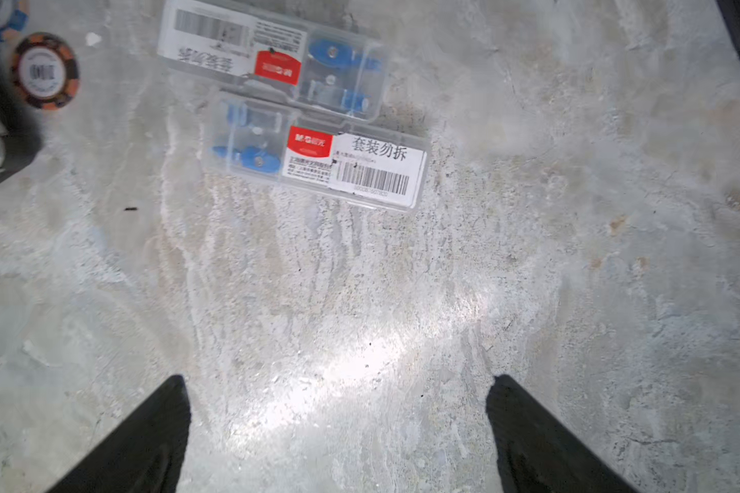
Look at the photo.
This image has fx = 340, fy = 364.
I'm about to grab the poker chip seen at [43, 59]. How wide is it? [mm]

40 millimetres

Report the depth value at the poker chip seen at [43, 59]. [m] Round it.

0.20 metres

